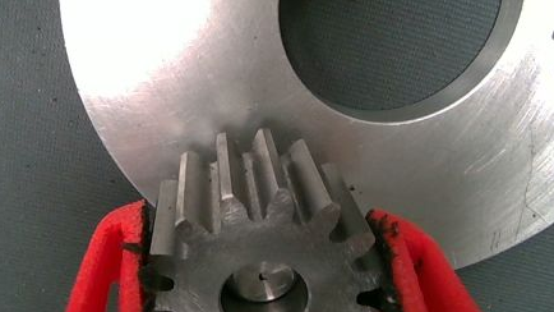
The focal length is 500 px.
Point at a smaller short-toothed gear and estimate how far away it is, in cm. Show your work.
Pixel: (263, 239)
Opposite edges: (152, 262), (370, 255)
Apparent size = sqrt((370 - 152)^2 + (262 - 255)^2) = 218 px
Actual size: about 3.6 cm
Distance from the camera = focal length * actual size / apparent size = 500 * 3.6 / 218 = 8.3 cm
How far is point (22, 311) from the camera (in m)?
0.134
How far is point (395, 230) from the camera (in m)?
0.083
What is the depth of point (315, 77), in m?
0.113
